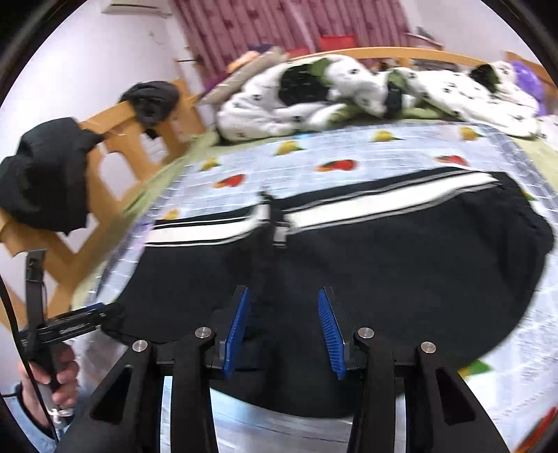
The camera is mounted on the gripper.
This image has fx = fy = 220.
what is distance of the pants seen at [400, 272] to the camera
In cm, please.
About 19 cm.

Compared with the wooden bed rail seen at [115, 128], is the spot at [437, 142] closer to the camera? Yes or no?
yes

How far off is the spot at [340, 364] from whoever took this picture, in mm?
Approximately 65 mm.

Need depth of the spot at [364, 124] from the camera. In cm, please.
51 cm.

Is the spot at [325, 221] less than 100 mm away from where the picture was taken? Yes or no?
no

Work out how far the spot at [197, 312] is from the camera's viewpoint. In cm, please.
Approximately 24 cm.

